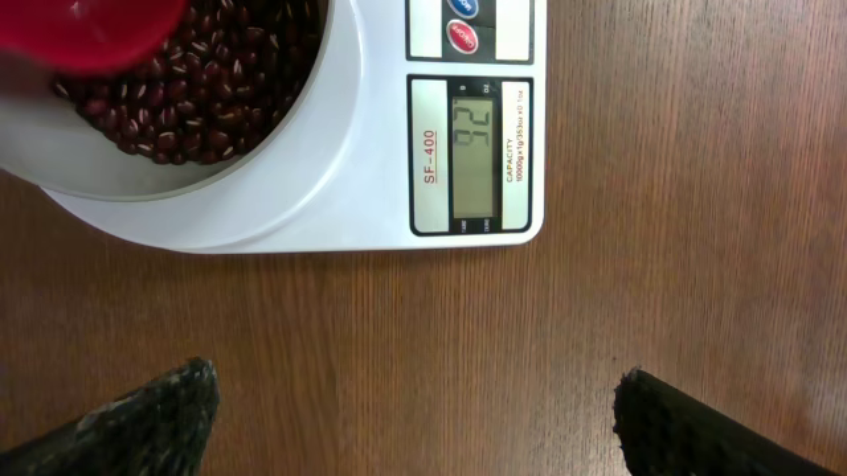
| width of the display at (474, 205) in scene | 1.8 centimeters |
